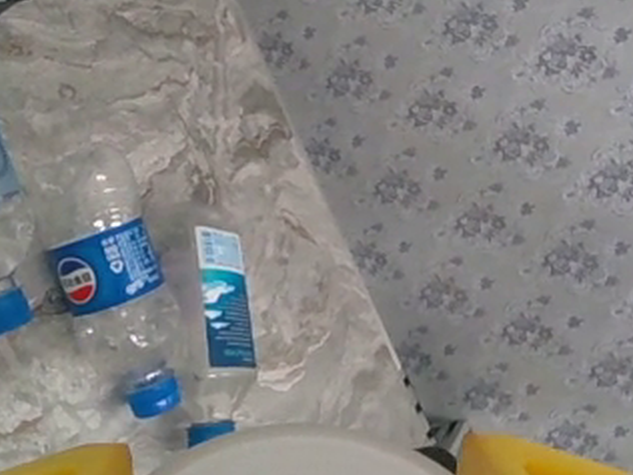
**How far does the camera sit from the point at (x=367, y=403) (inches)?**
Close to 27.3 in.

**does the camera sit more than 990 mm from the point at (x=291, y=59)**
No.

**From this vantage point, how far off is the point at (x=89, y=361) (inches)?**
18.2 in or so.

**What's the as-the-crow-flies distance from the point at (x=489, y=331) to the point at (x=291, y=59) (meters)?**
roughly 0.332 m

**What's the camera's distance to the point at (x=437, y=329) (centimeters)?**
Maybe 81.1 cm.

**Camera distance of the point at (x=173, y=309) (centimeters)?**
It's roughly 46.2 cm from the lens.

